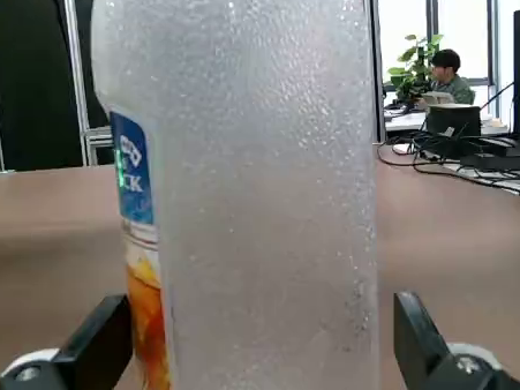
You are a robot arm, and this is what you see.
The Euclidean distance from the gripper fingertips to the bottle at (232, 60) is 3.5 inches.
